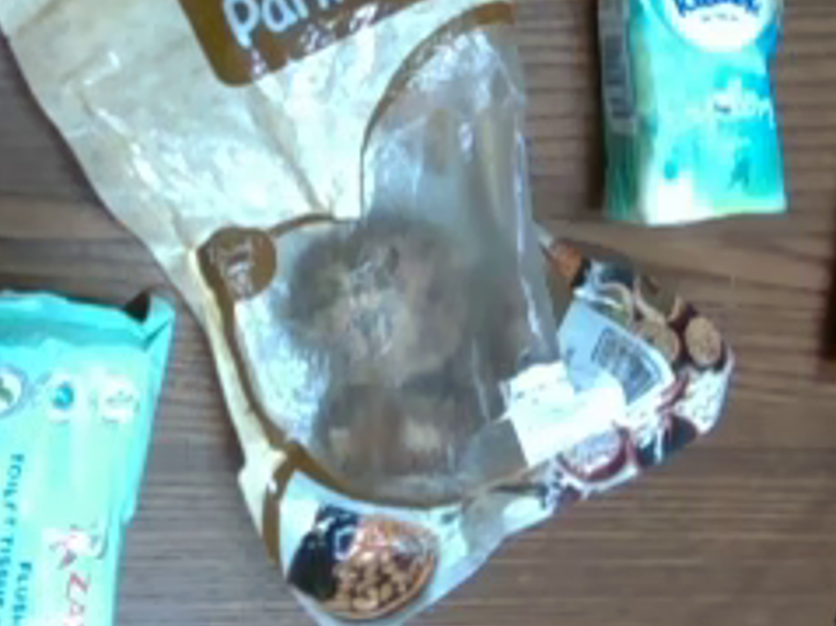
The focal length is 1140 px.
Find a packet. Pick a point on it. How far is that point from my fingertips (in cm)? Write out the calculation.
Where the fingertips would meet: pixel (287, 583), depth ≈ 9.5 cm
Packet: pixel (687, 19), depth ≈ 32.3 cm
Forward = object depth − fingertip depth = 32.3 − 9.5 = 22.8 cm
Right of the fingertips ≈ 11.1 cm
Down from the fingertips ≈ -8.0 cm
Distance = √(forward² + right² + down²) = √(22.8² + 11.1² + (-8.0)²) = 26.6 cm
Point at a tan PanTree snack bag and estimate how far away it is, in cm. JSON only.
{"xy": [250, 5], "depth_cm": 28.5}
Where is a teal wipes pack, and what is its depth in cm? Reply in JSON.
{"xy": [19, 375], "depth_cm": 29.4}
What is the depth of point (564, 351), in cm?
30.6
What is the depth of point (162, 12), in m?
0.286
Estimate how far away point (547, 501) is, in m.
0.325
